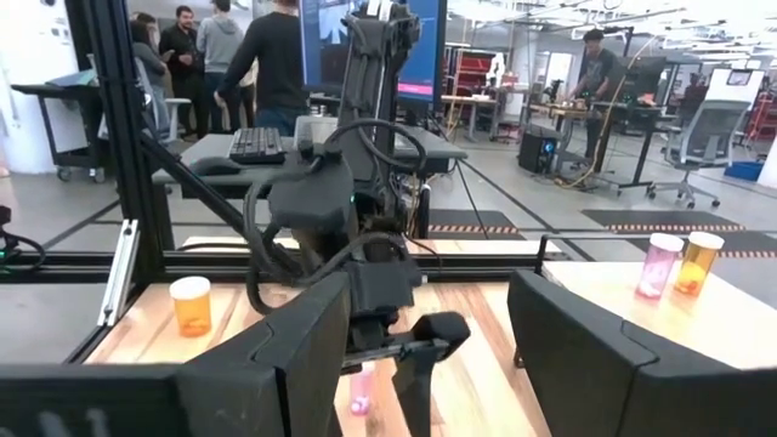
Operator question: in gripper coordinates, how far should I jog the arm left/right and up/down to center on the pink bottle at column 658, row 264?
right by 24.4 centimetres and down by 11.6 centimetres

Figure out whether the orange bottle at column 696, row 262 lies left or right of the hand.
right

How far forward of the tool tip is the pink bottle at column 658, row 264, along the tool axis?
24.1 centimetres

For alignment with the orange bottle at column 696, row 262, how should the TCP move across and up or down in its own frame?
right by 29.9 centimetres and down by 12.6 centimetres

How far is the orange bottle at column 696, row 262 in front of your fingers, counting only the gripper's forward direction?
26.2 centimetres

